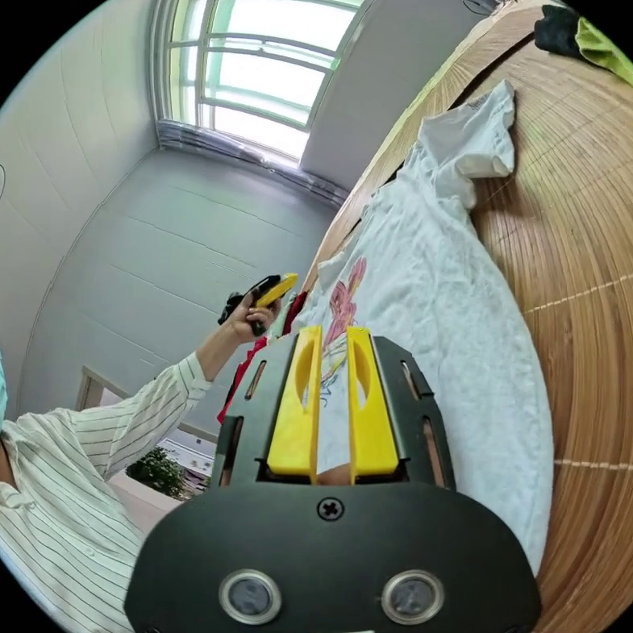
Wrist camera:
Query: Could you figure out which of point (307, 521) and point (251, 154) is farther away?
Result: point (251, 154)
Query: Point (228, 154) — depth (m)?
Result: 2.144 metres
Query: Estimate the real-world distance between point (228, 154) and point (251, 154). [m]
Result: 0.296 metres
Query: Give me the depth of point (301, 211). [m]
Result: 2.447 metres
